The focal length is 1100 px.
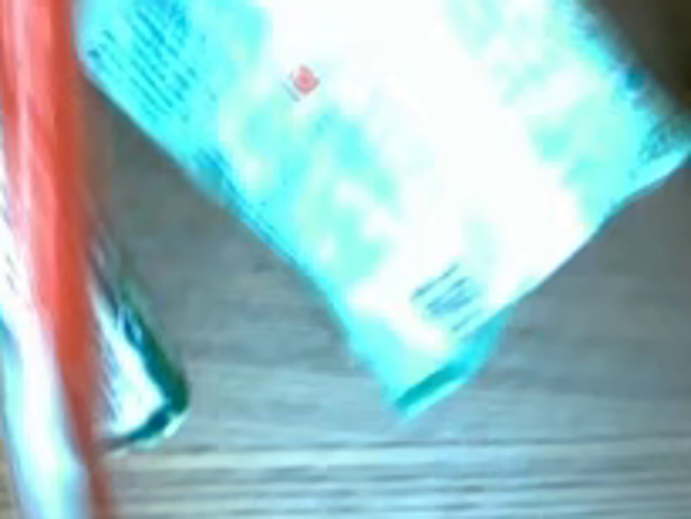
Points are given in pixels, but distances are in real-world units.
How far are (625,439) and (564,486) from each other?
19mm

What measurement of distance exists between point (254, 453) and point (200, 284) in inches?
1.73

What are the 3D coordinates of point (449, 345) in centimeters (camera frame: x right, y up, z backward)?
(1.8, -1.6, -20.5)

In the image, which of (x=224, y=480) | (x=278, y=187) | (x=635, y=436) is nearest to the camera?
(x=278, y=187)

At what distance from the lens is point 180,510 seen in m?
0.234

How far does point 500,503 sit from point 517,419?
0.079 feet

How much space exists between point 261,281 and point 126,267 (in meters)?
0.028

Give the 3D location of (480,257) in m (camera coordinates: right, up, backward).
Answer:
(0.023, 0.000, -0.195)

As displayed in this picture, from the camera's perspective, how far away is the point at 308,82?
0.168 metres

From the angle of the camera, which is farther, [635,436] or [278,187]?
[635,436]

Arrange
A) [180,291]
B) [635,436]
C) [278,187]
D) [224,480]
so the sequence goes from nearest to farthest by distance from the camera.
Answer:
[278,187] → [180,291] → [224,480] → [635,436]

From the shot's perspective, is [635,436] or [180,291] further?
[635,436]

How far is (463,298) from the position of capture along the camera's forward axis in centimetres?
19.9

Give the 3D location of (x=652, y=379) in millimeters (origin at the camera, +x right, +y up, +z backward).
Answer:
(71, -28, -270)

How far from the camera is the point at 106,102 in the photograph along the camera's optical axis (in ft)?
0.619

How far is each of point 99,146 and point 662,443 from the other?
0.535 ft

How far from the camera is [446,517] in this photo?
265mm

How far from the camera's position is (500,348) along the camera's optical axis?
0.248 metres

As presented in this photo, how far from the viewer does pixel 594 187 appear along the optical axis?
198 millimetres

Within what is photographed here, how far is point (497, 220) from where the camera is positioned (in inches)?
7.55

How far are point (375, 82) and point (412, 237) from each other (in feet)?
0.099

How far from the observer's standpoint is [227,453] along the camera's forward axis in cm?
23.3

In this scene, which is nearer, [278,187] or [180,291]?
[278,187]
